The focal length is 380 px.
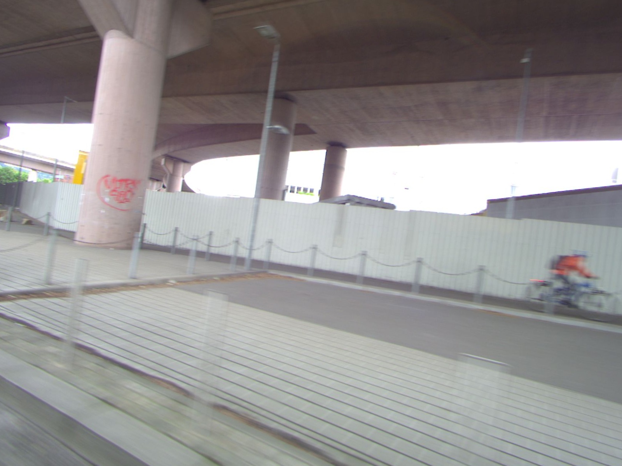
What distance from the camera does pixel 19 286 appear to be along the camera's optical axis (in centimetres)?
596

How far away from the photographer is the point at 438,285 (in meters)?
13.2

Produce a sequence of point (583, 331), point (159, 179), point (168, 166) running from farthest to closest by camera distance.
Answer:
1. point (159, 179)
2. point (168, 166)
3. point (583, 331)

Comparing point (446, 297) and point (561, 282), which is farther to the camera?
point (446, 297)

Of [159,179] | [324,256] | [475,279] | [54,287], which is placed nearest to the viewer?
[54,287]

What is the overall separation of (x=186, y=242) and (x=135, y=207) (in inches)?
184

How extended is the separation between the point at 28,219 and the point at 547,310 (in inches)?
1192

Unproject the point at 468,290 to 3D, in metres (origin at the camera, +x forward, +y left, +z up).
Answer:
(12.86, -5.24, -1.85)

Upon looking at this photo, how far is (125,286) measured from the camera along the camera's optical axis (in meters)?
7.13

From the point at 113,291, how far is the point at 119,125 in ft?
25.4

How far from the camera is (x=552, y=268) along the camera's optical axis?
9.84 meters

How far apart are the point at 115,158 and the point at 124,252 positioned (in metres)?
2.97

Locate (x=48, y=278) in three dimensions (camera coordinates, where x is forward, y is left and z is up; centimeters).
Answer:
(611, 426, -71)

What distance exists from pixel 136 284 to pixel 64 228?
16.8 meters

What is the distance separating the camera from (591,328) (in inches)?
329

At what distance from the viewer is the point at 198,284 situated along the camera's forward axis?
860 cm

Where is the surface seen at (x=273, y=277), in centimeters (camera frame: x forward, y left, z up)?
(1105, 108, -124)

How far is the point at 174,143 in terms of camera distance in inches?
1965

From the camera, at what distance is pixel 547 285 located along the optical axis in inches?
395

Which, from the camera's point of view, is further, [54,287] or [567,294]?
[567,294]

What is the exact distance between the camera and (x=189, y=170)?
54119 millimetres

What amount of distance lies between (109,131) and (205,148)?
3187 centimetres

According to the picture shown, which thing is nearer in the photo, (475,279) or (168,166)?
(475,279)
